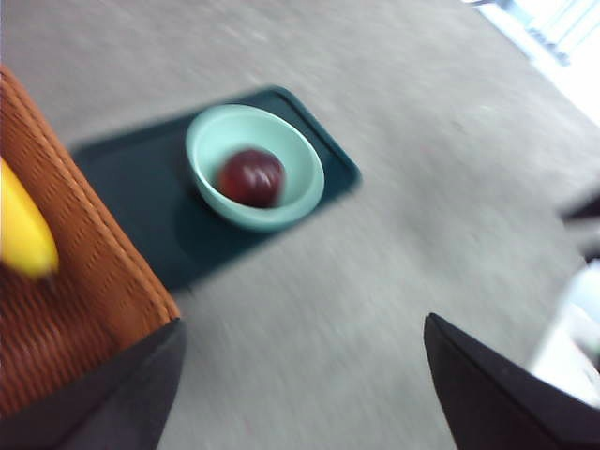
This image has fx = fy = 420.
Quick check: is the banana @ column 28, row 247 left or right of the hand in the frame?
Answer: left
For a robot that picked up the banana @ column 28, row 247, which way would it carry it to reach the bowl @ column 223, row 130, left or right in the frame?
Answer: right
If a person carried the banana @ column 28, row 247 to the bowl @ column 223, row 130, would they be moving it farther from the camera or closer to the camera?
Answer: farther
From the bowl @ column 223, row 130, which vertical direction in the image leads to the banana @ column 28, row 247? Say up or down.
Answer: down
